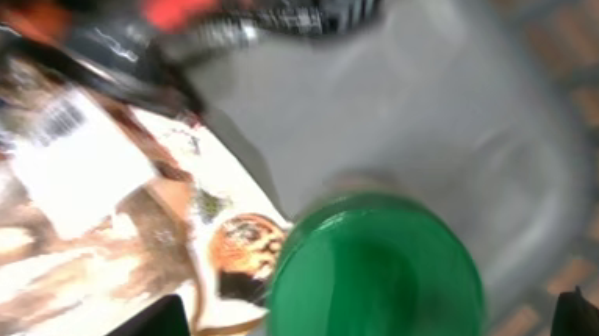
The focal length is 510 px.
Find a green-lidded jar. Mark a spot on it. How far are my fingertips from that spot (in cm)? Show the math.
Where the fingertips would meet: at (367, 321), depth ≈ 9.5 cm
Green-lidded jar: at (377, 314), depth ≈ 14.2 cm
Ahead = object depth − fingertip depth = 14.2 − 9.5 = 4.7 cm
Right of the fingertips ≈ 0.2 cm
Down from the fingertips ≈ 1.5 cm
Total distance = √(ahead² + right² + down²) = √(4.7² + 0.2² + 1.5²) = 4.9 cm
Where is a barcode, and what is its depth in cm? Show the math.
Location: (64, 117)
Opposite edges: (35, 141), (76, 108)
Size in pixels = √((76 − 35)² + (141 − 108)²) = 53 px
True size ≈ 2.1 cm
Distance = focal length × true size / size in pixels = 510 × 2.1 / 53 = 20.2 cm
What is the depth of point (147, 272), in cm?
19.3
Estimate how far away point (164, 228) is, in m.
0.20
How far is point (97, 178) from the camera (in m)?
0.19
